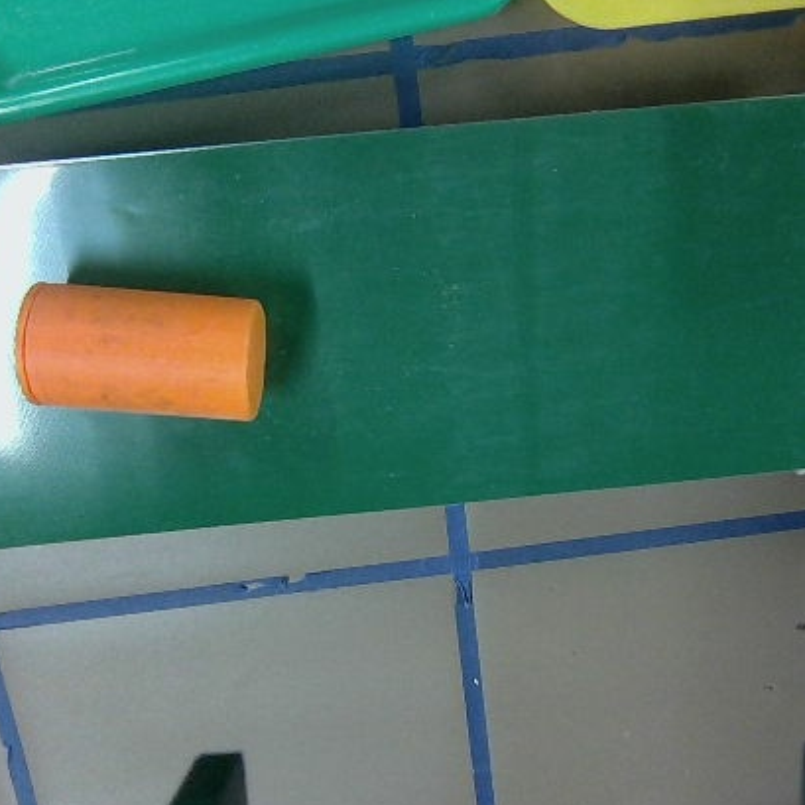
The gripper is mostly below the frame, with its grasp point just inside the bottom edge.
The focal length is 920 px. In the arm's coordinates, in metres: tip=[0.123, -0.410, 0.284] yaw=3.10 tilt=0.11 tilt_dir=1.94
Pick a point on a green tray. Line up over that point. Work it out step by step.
Green tray: pixel (16, 44)
Where the gripper would land: (456, 468)
Error right in the picture ~ -0.180 m
Error up in the picture ~ 0.176 m
Picture right, in the arm's axes = (cos(yaw), sin(yaw)) = (cos(3.10), sin(3.10)) = (-0.999, 0.042)
Picture up, in the arm's axes = (-sin(yaw), cos(yaw)) = (-0.042, -0.999)
Move = error right * picture right + error up * picture up = -0.180 * (-0.999, 0.042) + 0.176 * (-0.042, -0.999) = (0.172, -0.183) m
Target = tip + move = (0.123, -0.410) + (0.172, -0.183) = (0.295, -0.593) m
Length of the move = sqrt(0.172**2 + (-0.183)**2) = 0.251 m
Lined up to begin with (within 0.02 m)? 0.251 >= 0.02, so no
